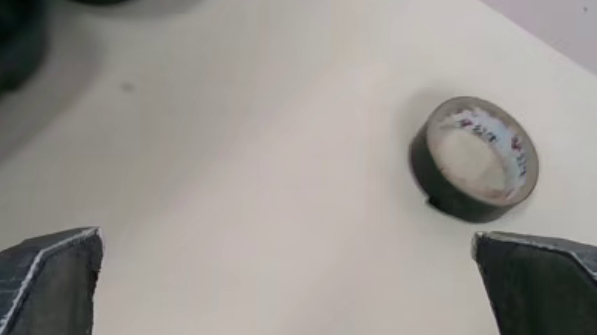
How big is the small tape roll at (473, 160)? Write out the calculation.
Physical size ≈ 5.3 cm
Edge pixels: (439, 107), (506, 212)
Size in the image = √((506 - 439)² + (212 - 107)²) = 125 px
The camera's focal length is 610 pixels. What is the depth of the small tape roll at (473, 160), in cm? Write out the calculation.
Depth = focal length · physical size / size in the image = 610 · 5.3 / 125 = 25.9 cm
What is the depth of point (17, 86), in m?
0.233
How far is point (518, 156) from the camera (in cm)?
26.6
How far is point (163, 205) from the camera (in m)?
0.232
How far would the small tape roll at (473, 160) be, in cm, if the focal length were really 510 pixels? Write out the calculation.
Depth = focal length · physical size / size in the image = 510 · 5.3 / 125 = 21.6 cm
